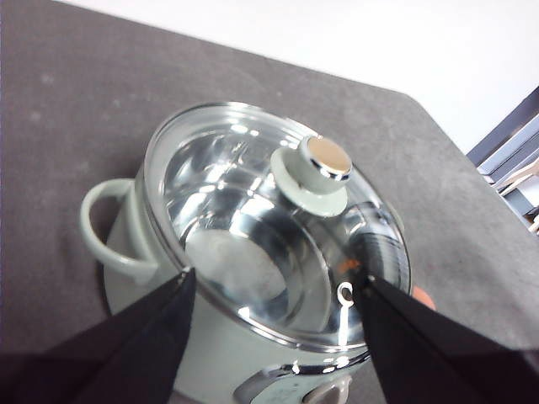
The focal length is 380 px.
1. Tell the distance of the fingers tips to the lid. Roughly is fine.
Something like 28 cm.
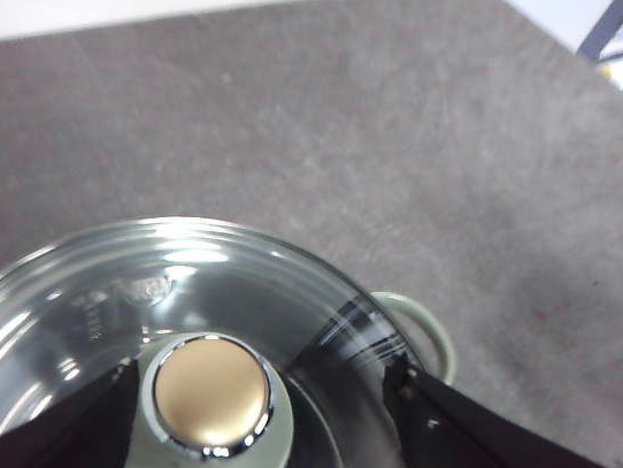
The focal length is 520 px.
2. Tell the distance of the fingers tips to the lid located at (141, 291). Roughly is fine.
Something like 16 cm.
